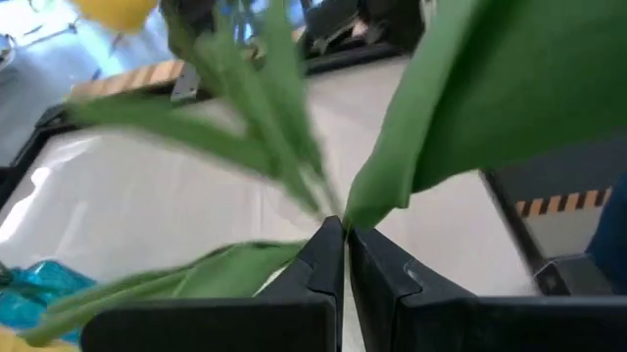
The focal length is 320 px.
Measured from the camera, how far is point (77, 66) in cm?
279.0

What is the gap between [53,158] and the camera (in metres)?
0.574

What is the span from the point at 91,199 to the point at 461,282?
0.527m

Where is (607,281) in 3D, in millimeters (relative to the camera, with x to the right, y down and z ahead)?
(218, 77, 235)

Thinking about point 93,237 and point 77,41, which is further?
point 77,41

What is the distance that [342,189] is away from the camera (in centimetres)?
40.1

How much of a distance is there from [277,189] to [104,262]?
0.244m

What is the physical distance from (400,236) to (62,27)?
456.9 centimetres

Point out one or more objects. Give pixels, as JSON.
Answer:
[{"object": "leaf", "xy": [378, 184]}]

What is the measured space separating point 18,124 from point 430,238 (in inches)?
125.60

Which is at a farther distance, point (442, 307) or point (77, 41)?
point (77, 41)

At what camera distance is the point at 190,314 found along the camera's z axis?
0.035 m

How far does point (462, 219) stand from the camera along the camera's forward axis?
341mm

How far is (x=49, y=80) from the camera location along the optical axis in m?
2.743

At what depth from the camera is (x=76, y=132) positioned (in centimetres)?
61.4

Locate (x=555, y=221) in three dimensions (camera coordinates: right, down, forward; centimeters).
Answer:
(87.3, 15.6, 114.4)

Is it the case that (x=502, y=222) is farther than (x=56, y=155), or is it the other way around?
(x=56, y=155)

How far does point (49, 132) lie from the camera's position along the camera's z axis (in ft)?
2.016
